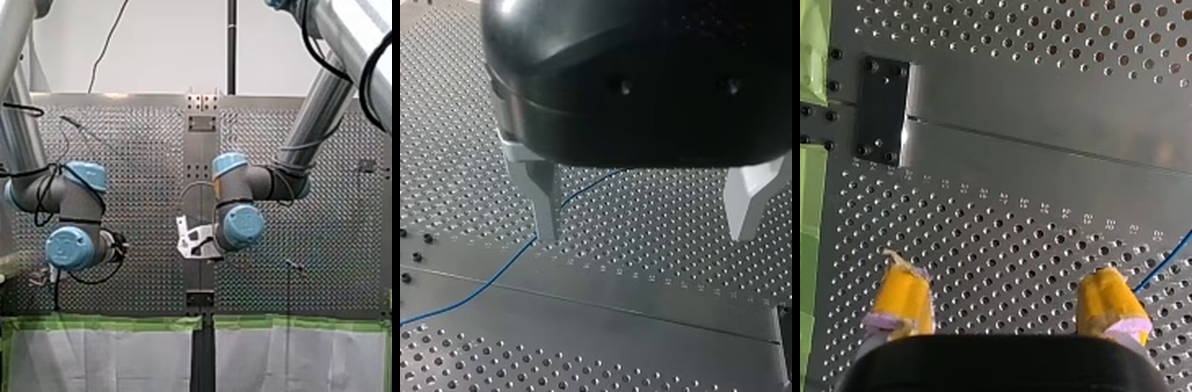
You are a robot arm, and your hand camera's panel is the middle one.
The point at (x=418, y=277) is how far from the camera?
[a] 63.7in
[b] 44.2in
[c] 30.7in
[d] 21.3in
[d] 21.3in

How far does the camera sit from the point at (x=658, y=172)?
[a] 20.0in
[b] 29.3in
[b] 29.3in

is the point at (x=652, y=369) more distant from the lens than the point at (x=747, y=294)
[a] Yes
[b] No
[b] No

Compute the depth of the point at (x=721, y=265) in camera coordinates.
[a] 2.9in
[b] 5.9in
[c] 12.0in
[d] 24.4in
[d] 24.4in

